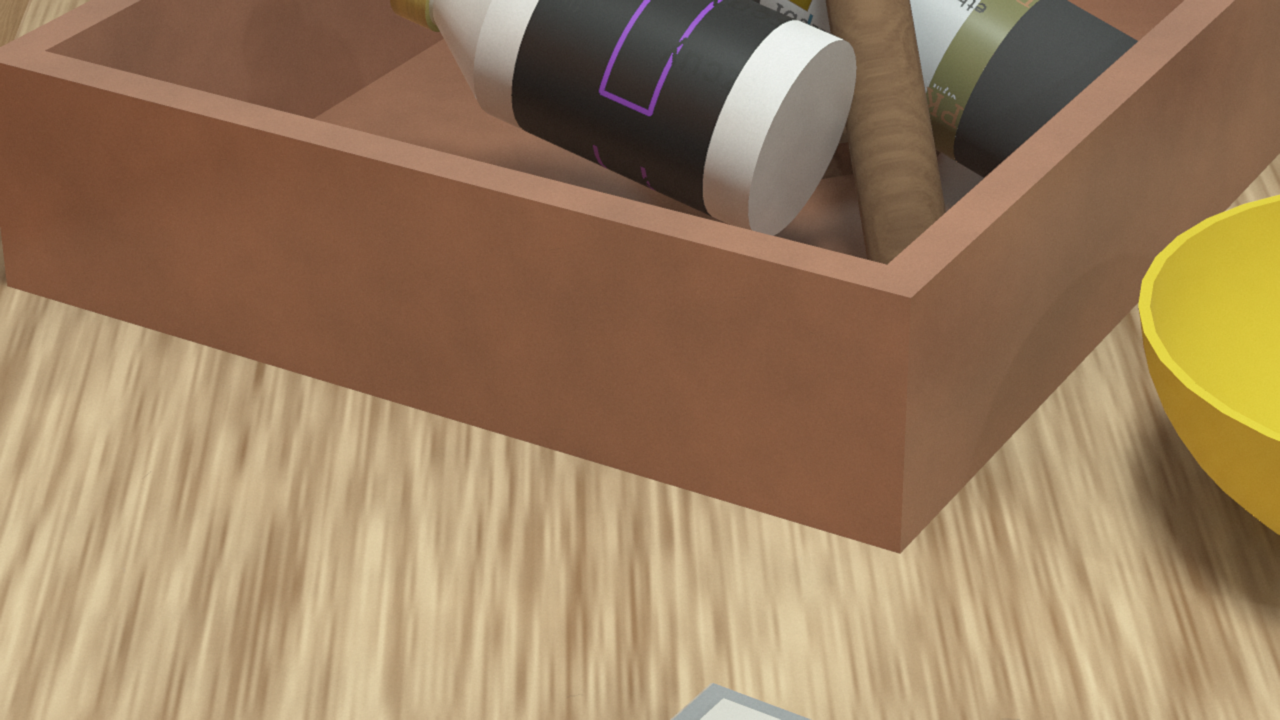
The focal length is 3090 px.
Any idea how far point (501, 475) is from point (1082, 0) (mm)?
Answer: 381
Guess how far point (395, 98) is from the lens. Report lengths in mm.
Answer: 1045
In this picture, how far from the camera is point (951, 664) (mm)?
Answer: 755
